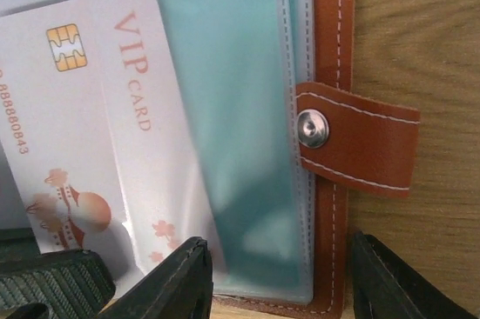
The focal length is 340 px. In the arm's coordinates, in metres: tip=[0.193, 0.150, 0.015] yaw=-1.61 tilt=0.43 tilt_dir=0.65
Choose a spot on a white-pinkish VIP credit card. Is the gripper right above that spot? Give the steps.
White-pinkish VIP credit card: at (96, 139)
Spot straight below the gripper: (281, 255)
Gap right in the picture ≈ -0.054 m
Gap up in the picture ≈ 0.032 m
Picture right, in the arm's axes = (cos(yaw), sin(yaw)) = (cos(-1.61), sin(-1.61)) = (-0.039, -0.999)
Picture up, in the arm's axes = (-sin(yaw), cos(yaw)) = (0.999, -0.039)
Move = gap right * picture right + gap up * picture up = -0.054 * (-0.039, -0.999) + 0.032 * (0.999, -0.039) = (0.034, 0.053) m
New position = tip + move = (0.193, 0.150) + (0.034, 0.053) = (0.227, 0.203) m
Distance to move = sqrt(0.034^2 + 0.053^2) = 0.063 m
Lined up (within 0.02 m)? 0.063 >= 0.02, so no
